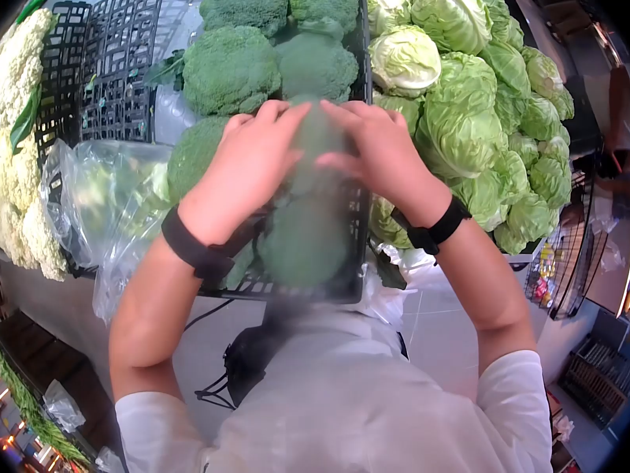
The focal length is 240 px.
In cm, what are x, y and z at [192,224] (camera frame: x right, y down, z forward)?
(-9.9, -1.0, 17.7)

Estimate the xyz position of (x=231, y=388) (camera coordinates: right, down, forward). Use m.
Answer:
(-0.143, 0.264, 0.342)

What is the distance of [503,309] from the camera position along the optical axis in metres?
0.20

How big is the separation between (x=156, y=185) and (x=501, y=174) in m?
0.59

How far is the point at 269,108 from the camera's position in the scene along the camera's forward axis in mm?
224

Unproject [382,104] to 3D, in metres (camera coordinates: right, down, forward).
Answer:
(0.113, -0.217, 0.347)

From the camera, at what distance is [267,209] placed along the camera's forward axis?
32.8 centimetres

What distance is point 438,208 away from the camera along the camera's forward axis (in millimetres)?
220

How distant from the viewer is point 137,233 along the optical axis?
27.5 centimetres

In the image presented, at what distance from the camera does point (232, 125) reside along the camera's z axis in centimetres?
22.7

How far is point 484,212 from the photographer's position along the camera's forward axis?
35.8 cm

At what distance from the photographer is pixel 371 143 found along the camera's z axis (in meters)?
0.22

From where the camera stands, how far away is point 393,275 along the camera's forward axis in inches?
15.55
